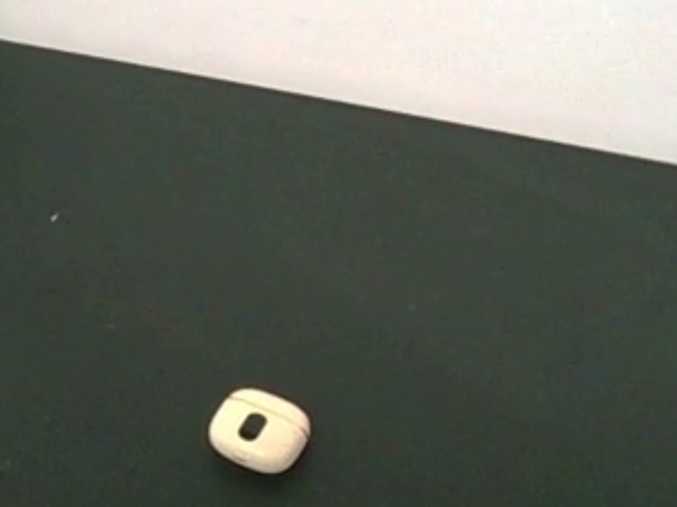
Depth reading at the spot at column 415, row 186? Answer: 28.5 inches
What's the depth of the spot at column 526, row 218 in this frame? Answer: 27.5 inches
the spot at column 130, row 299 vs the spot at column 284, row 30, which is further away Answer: The spot at column 284, row 30
